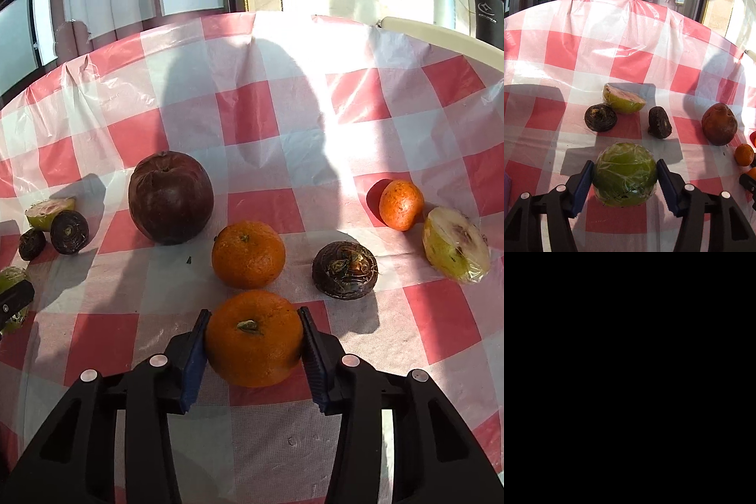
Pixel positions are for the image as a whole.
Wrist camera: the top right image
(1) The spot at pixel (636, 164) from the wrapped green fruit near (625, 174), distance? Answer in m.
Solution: 0.012 meters
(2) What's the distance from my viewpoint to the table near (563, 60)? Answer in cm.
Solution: 15.8 centimeters
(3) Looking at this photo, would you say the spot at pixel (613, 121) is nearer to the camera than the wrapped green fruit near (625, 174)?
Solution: No
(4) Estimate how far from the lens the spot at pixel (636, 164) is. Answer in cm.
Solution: 9.5 centimeters
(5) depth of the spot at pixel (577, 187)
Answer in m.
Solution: 0.071 meters
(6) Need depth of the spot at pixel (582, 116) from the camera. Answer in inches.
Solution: 7.0 inches
